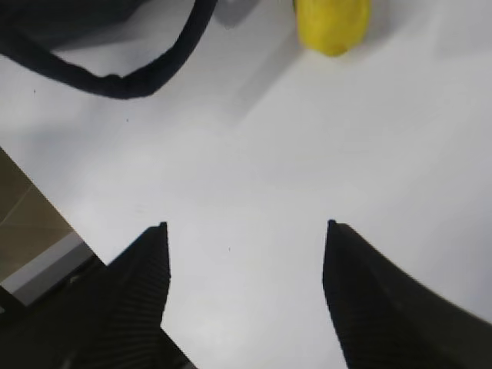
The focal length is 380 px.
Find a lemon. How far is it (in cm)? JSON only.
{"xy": [331, 28], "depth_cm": 21.2}
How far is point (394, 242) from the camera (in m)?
0.246
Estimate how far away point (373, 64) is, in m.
0.241
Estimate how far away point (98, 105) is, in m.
0.287
